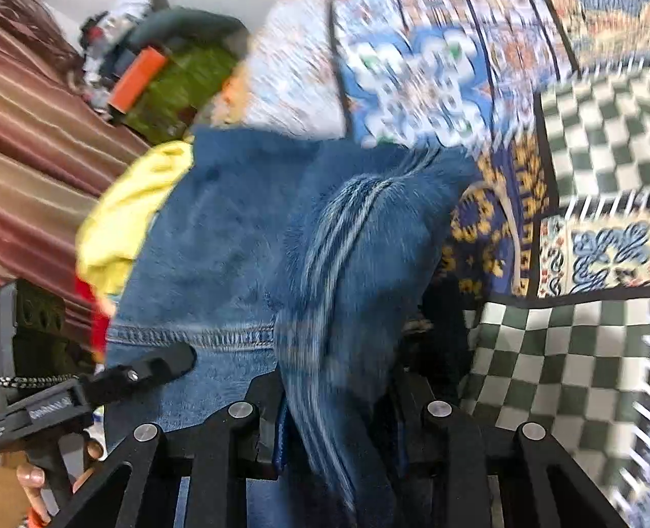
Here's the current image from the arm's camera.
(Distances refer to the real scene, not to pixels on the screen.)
1. Give me the direct distance from the spot at pixel (x=408, y=119) to the spot at pixel (x=332, y=312).
7.7 in
2. Give me the direct distance from the spot at pixel (x=137, y=376) to the spot at pixel (x=508, y=257).
8.3 in
3. Give me the direct distance from the spot at pixel (x=133, y=304) to the spot at pixel (x=473, y=307).
7.9 in
